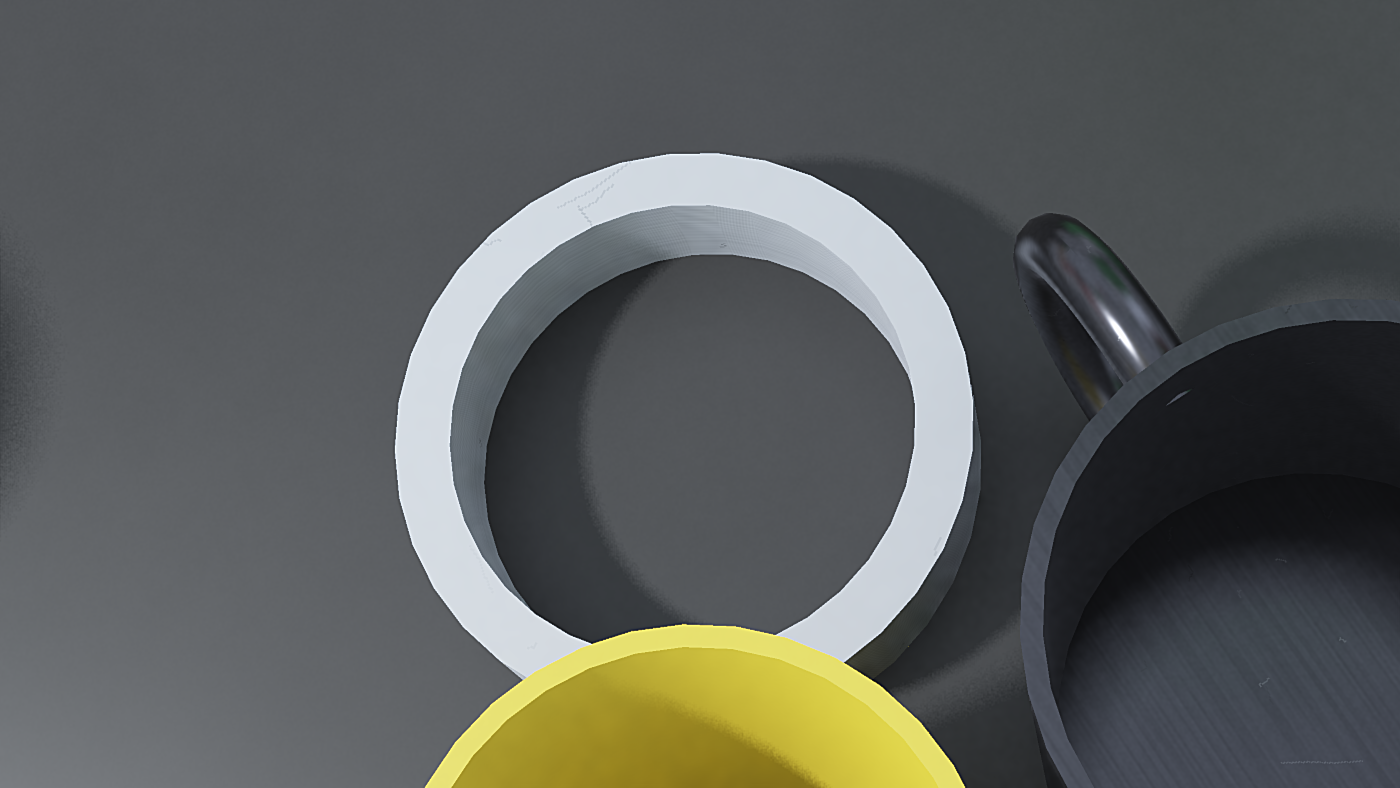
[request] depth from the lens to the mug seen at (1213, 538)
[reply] 41.9 cm
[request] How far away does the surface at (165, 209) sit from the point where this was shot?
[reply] 47.0 cm
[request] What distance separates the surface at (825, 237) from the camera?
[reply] 42.3 cm
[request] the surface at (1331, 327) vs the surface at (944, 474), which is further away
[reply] the surface at (944, 474)
